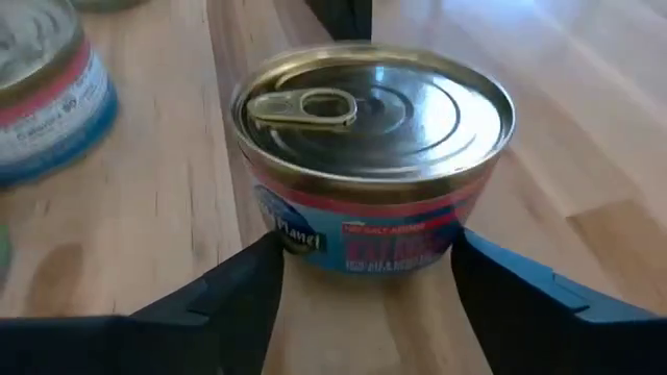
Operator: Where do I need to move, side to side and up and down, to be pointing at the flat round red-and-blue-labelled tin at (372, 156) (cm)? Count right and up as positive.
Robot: (-0.2, 3.2)
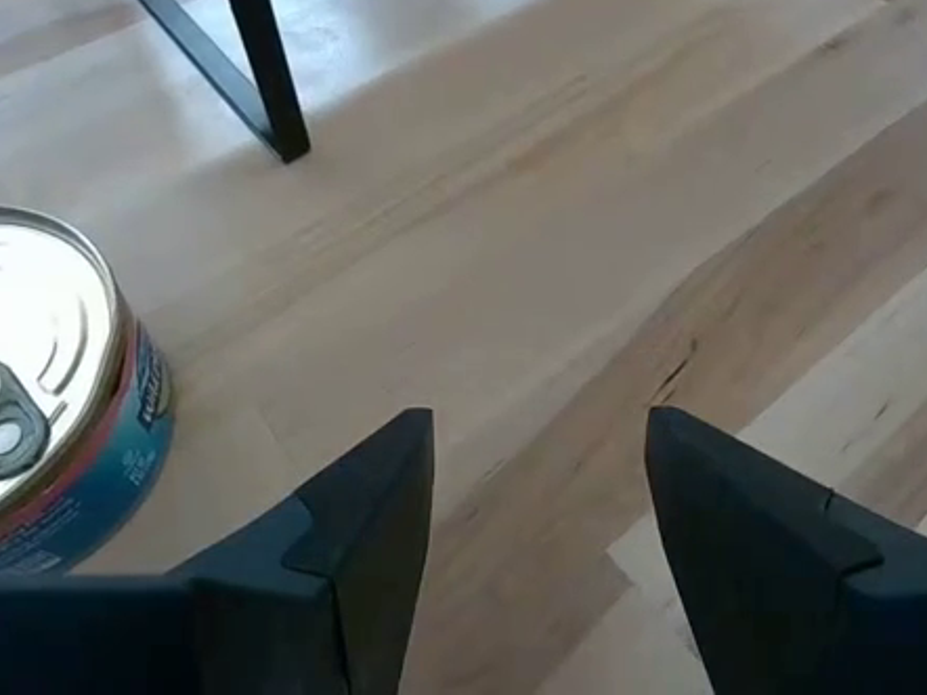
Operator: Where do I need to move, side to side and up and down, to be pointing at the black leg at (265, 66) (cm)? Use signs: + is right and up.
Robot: (-7.6, 5.8)
